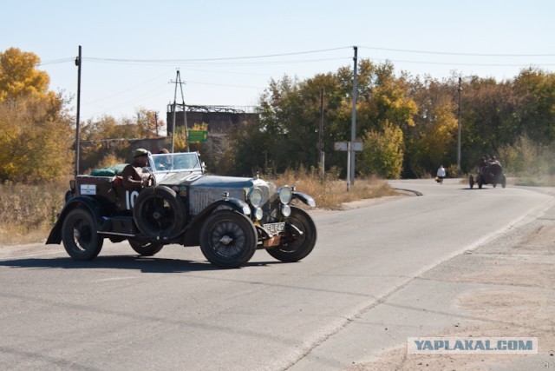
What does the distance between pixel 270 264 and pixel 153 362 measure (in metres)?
6.59

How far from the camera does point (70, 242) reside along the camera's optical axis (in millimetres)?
13547

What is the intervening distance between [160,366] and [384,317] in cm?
307

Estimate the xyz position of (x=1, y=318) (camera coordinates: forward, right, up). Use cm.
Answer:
(824, -292, -140)

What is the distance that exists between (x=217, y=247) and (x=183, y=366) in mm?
5853

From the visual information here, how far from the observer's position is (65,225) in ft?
44.8

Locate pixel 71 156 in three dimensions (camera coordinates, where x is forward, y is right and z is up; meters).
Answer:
(60.34, -15.94, 2.22)

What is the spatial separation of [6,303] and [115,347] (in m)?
2.71

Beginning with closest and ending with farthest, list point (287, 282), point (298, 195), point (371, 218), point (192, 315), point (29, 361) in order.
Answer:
1. point (29, 361)
2. point (192, 315)
3. point (287, 282)
4. point (298, 195)
5. point (371, 218)

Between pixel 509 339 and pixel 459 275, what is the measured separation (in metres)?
4.48

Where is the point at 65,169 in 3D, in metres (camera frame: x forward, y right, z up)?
(58.91, -16.02, 1.18)

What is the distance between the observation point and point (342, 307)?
9.06 m

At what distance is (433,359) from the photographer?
6.74m

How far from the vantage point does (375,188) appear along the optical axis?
4322 centimetres

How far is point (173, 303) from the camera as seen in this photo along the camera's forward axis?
914 cm

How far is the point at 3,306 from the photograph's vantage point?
8.94 meters

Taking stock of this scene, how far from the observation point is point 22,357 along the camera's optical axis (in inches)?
260

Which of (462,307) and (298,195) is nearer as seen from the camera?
(462,307)

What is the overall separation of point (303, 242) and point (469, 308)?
4605mm

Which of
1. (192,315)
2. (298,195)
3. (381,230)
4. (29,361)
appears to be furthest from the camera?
(381,230)

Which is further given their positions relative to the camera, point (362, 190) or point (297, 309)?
point (362, 190)

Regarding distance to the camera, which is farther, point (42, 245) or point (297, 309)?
point (42, 245)

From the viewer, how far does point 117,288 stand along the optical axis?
10.2 metres
